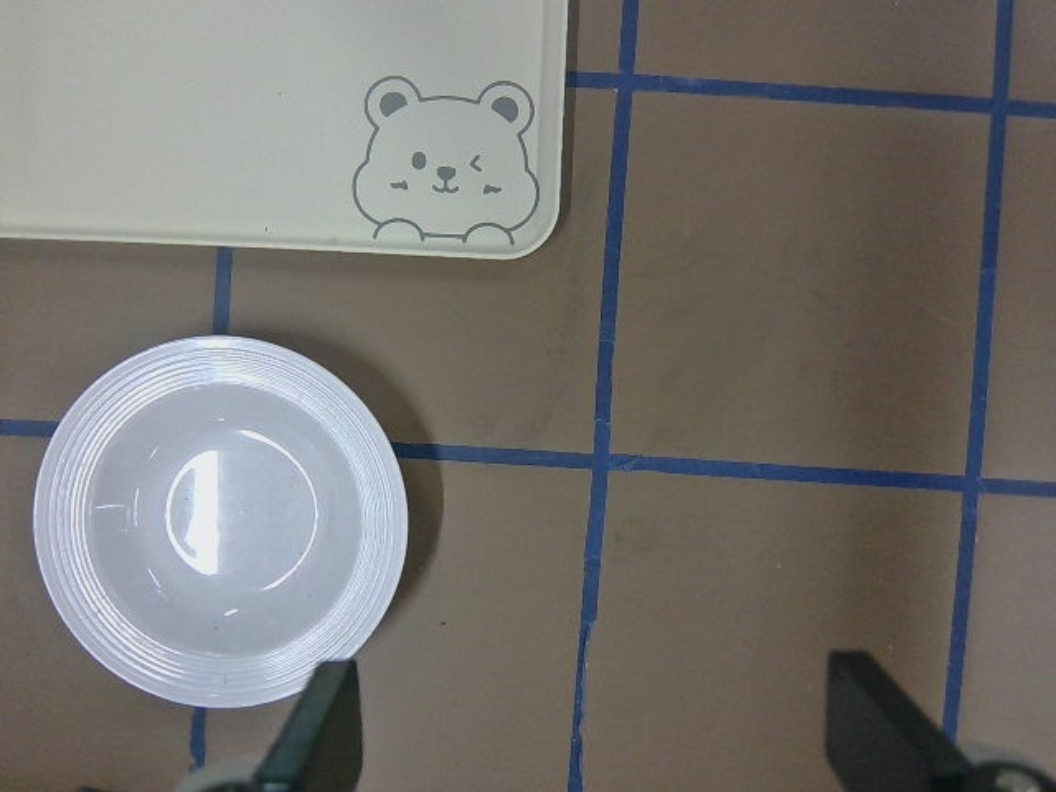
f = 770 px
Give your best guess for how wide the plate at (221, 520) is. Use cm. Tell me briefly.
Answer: Somewhere near 22.2 cm.
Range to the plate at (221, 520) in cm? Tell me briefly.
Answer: That's 48.0 cm.
